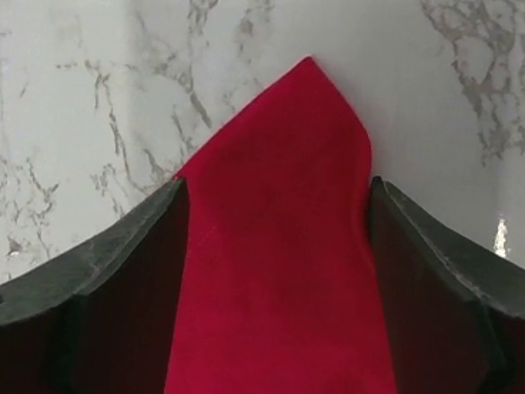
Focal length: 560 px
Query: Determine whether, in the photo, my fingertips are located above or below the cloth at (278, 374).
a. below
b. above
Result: b
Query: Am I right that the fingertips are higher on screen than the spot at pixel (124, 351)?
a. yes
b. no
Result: a
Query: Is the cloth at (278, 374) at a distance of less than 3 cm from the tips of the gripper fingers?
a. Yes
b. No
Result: b
